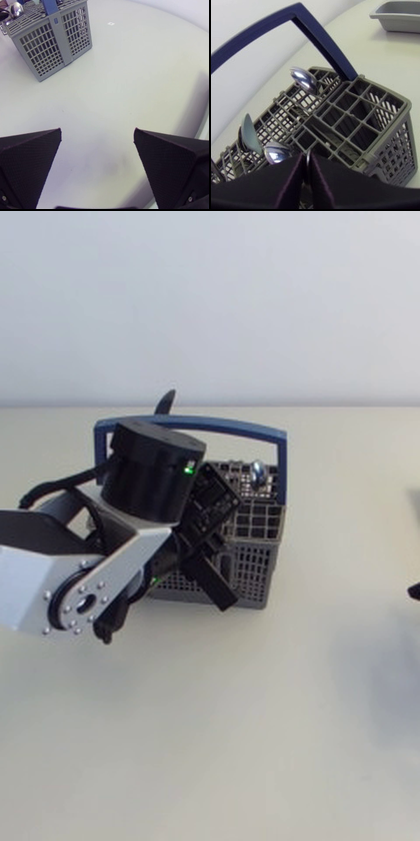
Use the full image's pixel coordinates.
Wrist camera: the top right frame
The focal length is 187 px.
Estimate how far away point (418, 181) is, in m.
0.18
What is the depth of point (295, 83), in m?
0.23
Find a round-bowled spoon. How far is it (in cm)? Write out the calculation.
Location: (302, 80)
Edges: (292, 68), (318, 91)
Apparent size = √((318 - 292)² + (91 - 68)²) = 35 px
Physical size ≈ 3.5 cm
Depth = focal length × physical size / apparent size = 187 × 3.5 / 35 = 18.7 cm
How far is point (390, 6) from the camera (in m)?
0.40
